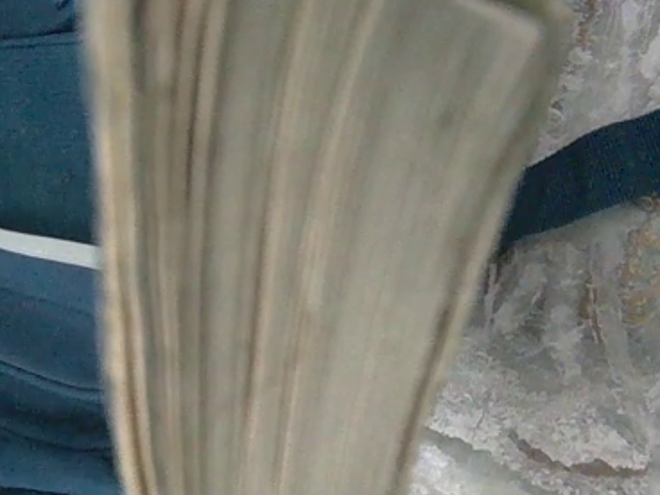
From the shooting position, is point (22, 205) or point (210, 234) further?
point (22, 205)

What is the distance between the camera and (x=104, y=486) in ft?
0.889

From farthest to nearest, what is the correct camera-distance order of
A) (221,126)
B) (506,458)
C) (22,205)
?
(22,205)
(506,458)
(221,126)

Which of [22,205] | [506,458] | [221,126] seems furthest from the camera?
[22,205]

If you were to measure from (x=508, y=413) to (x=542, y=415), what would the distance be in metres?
0.011

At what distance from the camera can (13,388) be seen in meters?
0.292

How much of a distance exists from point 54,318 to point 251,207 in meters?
0.250

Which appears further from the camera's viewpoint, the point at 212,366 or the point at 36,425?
the point at 36,425

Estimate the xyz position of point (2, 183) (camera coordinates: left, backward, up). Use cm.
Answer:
(14.9, -30.6, 2.9)

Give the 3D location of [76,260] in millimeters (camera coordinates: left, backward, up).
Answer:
(101, -270, -5)

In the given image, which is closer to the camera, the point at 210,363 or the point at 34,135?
the point at 210,363

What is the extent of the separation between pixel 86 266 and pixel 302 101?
0.237m

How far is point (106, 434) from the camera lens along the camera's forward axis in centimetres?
27.3

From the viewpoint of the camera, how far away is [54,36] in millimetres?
312

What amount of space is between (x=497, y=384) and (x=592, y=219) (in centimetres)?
6.2

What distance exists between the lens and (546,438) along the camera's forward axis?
227 mm

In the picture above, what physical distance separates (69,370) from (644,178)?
0.216 m

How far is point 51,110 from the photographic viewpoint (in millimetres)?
302

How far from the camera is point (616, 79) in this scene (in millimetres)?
245

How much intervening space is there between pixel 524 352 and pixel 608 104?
0.282ft

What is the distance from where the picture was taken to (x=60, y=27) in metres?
0.315

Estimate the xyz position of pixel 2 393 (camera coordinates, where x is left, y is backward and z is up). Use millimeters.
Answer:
(146, -295, -65)

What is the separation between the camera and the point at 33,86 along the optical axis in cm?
31.3
